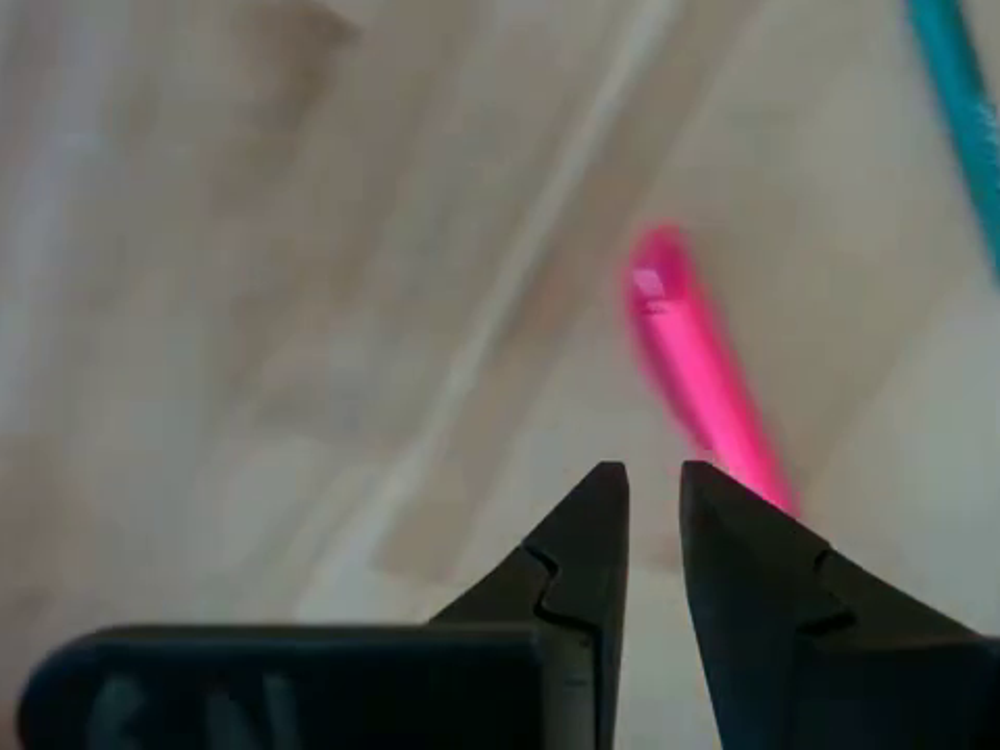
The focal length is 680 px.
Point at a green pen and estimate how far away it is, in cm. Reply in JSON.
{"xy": [978, 132], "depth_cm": 14.1}
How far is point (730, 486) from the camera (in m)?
0.095
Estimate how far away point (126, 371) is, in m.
0.120
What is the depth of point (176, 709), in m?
0.035
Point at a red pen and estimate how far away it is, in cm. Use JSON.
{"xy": [694, 373], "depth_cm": 14.7}
